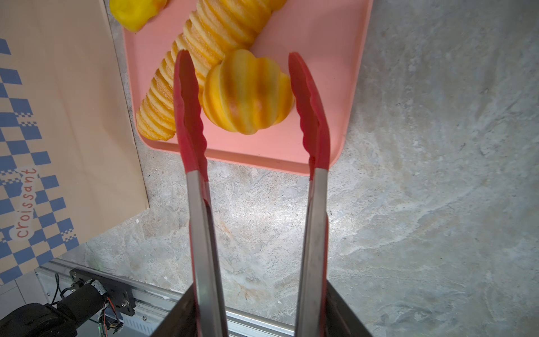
Relative to the gripper's fingertips, which is farther away, the long baguette at [209, 49] or the small ridged roll at [247, 96]?
(A) the long baguette
(B) the small ridged roll
-> A
Tell me if the pink tray at [315, 35] is on the right or left side of the gripper as shown in the photo.
(A) left
(B) right
-> B
which way does the small ridged roll at [247, 96] move in the image to get to the pink tray at [315, 35], up or down?
(A) down
(B) up
-> B
